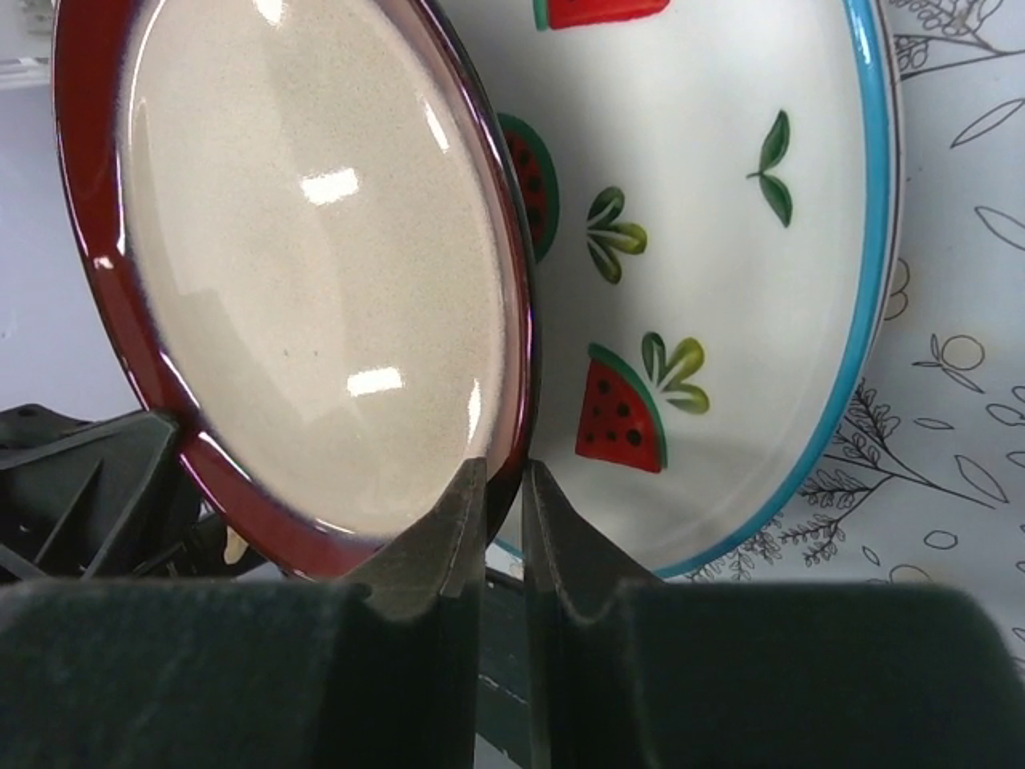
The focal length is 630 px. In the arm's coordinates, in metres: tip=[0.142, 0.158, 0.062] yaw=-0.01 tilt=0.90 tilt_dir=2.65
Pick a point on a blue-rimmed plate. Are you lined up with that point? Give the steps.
Blue-rimmed plate: at (707, 152)
Spot straight below the gripper: (604, 421)
Offset right in the image ≈ 0.022 m
Offset up in the image ≈ 0.071 m
Image right, in the arm's axes = (cos(yaw), sin(yaw)) = (cos(-0.01), sin(-0.01)) = (1.000, -0.010)
Image up, in the arm's axes = (-sin(yaw), cos(yaw)) = (0.010, 1.000)
Move = offset right × image right + offset up × image up = 0.022 × (1.000, -0.010) + 0.071 × (0.010, 1.000) = (0.023, 0.071) m
New position = tip + move = (0.142, 0.158) + (0.023, 0.071) = (0.165, 0.229) m
Length of the move = √(0.023² + 0.071²) = 0.075 m
Lined up (within 0.02 m)? 0.075 ≥ 0.02, so no
